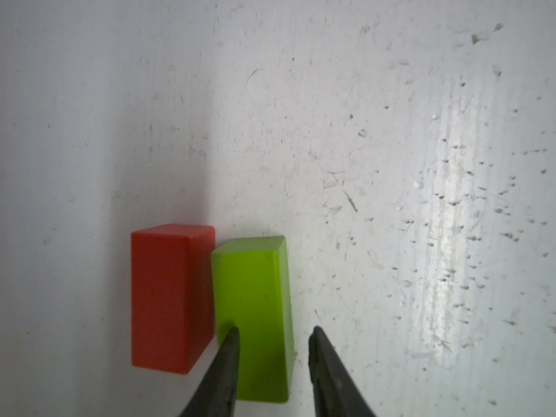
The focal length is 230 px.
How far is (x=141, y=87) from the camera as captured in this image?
0.434ft

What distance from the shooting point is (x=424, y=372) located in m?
0.118

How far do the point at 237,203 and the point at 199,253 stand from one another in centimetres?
3.2

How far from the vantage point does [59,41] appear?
0.139 metres

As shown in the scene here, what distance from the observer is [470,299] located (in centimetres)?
11.2

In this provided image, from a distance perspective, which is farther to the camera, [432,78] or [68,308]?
[68,308]

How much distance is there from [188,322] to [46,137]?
0.144 meters

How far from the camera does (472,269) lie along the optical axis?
11.1 centimetres

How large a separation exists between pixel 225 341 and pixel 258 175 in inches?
2.89

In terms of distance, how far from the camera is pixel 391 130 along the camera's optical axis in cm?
11.3

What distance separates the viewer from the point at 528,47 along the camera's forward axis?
4.03 inches

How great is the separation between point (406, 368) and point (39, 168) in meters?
0.239

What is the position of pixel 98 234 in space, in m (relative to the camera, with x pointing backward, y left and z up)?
(-0.143, 0.111, -0.015)

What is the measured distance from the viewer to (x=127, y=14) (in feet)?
0.430

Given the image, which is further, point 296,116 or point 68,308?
point 68,308

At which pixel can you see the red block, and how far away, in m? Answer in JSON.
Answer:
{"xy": [170, 296], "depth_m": 0.104}

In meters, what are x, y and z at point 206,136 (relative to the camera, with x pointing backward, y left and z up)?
(-0.128, 0.040, 0.037)

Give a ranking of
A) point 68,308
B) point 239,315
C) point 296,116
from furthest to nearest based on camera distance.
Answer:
point 68,308 > point 296,116 > point 239,315
